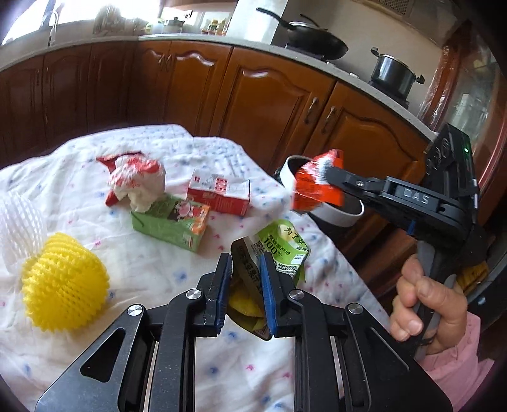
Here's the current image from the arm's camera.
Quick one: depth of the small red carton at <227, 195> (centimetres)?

25.2 cm

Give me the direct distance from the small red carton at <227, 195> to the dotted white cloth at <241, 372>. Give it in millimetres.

205 mm

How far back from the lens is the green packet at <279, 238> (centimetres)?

16.1 cm

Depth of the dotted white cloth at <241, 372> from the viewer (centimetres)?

12.8 cm

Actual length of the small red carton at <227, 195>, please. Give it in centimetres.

8.1 cm

